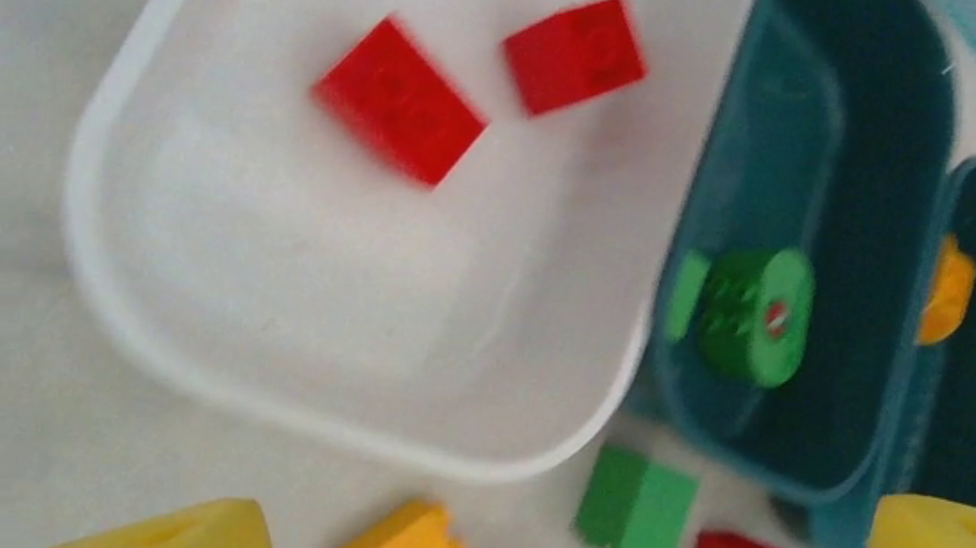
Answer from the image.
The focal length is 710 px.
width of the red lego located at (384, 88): 0.033 m
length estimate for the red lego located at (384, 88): 0.047 m
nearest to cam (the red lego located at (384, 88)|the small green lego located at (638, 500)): The red lego
